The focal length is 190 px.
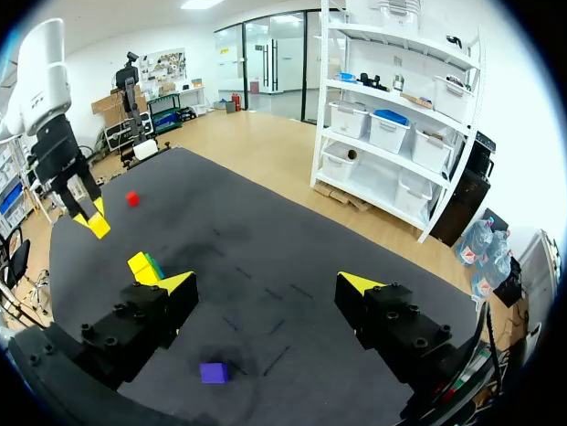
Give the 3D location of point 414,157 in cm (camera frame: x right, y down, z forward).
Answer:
(87.9, -36.0, 104.0)

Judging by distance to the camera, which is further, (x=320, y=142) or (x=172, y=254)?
(x=320, y=142)

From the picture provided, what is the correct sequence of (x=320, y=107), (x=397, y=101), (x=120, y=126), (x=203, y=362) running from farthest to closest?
(x=120, y=126) > (x=320, y=107) > (x=397, y=101) > (x=203, y=362)

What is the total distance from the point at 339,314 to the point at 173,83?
4403 mm

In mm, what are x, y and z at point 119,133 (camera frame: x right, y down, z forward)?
(-2421, -1177, 1895)

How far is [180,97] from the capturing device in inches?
120.23

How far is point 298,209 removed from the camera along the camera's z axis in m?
0.446

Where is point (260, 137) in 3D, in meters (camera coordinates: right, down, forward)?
(-0.314, -1.060, 2.565)

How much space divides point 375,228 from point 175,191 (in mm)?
1360

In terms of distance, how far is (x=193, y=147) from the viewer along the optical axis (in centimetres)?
233.5

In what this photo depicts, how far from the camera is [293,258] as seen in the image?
35.1 centimetres

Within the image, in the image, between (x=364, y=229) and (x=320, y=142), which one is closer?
(x=364, y=229)

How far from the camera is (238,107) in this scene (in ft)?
11.860

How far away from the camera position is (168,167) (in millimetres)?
587

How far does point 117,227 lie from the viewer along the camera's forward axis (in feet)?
1.216

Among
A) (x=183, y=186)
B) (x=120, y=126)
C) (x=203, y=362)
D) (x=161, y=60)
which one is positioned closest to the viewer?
(x=203, y=362)

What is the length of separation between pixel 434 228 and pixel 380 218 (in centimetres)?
51.9

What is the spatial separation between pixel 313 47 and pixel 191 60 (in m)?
2.531

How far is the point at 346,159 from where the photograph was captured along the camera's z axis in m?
1.409

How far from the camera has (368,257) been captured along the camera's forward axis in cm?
35.1

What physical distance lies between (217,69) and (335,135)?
12.717 ft

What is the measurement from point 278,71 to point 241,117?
45.19 inches

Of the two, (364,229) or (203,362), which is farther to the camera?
(364,229)
